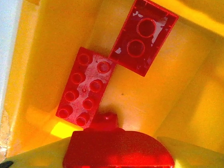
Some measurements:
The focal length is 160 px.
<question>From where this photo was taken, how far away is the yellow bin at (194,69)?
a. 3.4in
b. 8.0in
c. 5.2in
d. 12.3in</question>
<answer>c. 5.2in</answer>
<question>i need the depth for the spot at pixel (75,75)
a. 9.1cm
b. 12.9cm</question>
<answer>b. 12.9cm</answer>
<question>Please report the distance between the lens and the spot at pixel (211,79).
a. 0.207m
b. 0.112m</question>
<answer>b. 0.112m</answer>
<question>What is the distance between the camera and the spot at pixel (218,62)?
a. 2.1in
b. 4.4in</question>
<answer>b. 4.4in</answer>
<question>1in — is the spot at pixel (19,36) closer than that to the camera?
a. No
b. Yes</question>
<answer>a. No</answer>
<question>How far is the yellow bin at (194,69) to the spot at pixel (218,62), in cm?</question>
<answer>2.3cm</answer>
